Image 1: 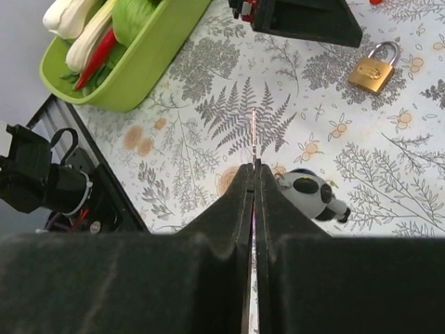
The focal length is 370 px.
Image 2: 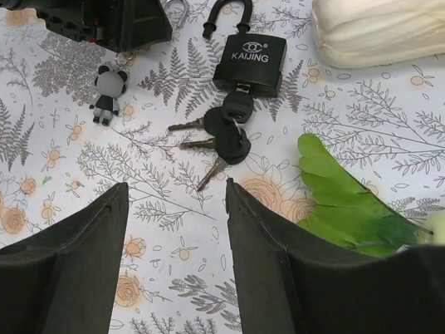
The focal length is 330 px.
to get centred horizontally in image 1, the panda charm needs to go left.
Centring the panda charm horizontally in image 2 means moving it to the right.
